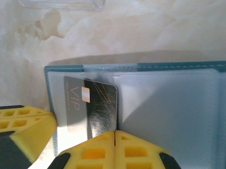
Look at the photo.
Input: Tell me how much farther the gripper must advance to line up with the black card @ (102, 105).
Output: Still 11 mm.
